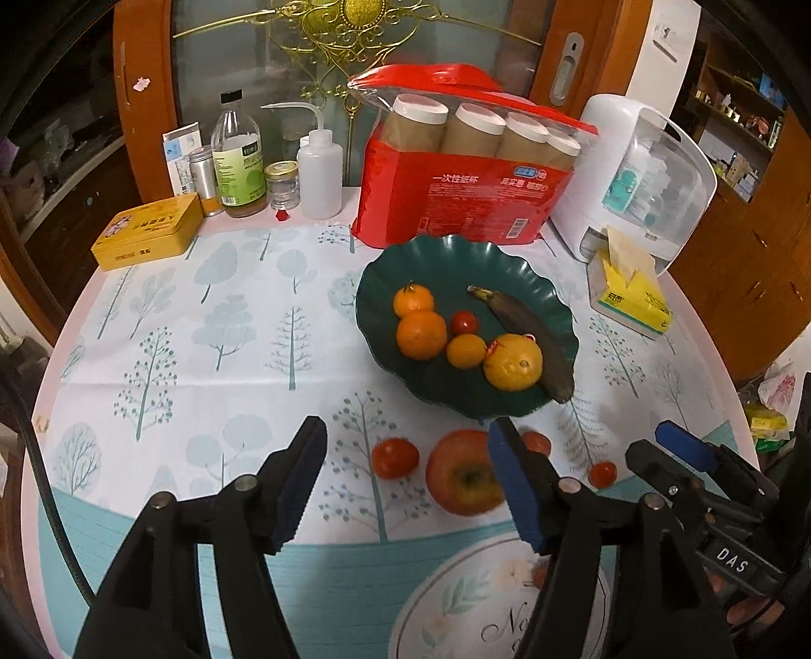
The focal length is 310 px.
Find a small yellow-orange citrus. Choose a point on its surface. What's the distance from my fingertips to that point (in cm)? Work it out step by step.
Where the fingertips would meet: at (403, 425), depth ~ 13.1 cm
Small yellow-orange citrus: at (467, 350), depth ~ 27.4 cm
Forward = object depth - fingertip depth = 27.4 - 13.1 = 14.3 cm
Right of the fingertips ~ 5.7 cm
Down from the fingertips ~ -2.9 cm
Distance = sqrt(forward**2 + right**2 + down**2) = sqrt(14.3**2 + 5.7**2 + (-2.9)**2) = 15.7 cm
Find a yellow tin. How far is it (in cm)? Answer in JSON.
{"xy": [150, 231], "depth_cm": 30.5}
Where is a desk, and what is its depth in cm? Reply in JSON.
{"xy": [203, 355], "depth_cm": 26.8}
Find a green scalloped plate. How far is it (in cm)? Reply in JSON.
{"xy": [538, 284], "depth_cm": 36.4}
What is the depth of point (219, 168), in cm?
33.2
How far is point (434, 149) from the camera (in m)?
0.274
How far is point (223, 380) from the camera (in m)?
0.258
